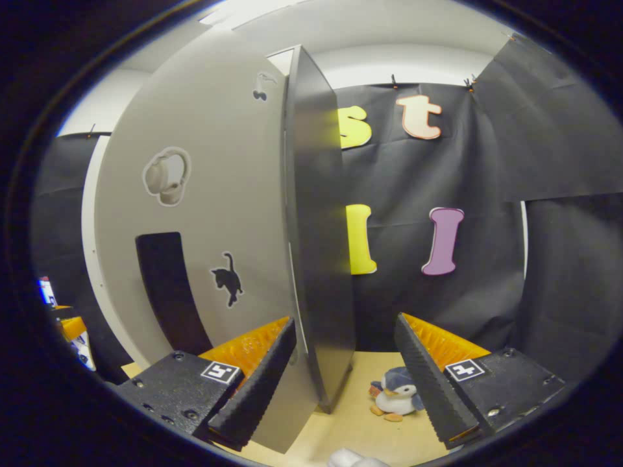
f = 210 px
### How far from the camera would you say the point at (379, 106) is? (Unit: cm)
70.3 cm

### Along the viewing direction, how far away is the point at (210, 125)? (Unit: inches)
6.5 in

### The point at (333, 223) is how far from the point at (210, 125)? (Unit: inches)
13.3 in

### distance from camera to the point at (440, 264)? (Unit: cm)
65.4 cm

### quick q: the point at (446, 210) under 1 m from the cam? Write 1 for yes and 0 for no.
1

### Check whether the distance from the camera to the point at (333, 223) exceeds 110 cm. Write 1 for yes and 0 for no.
0

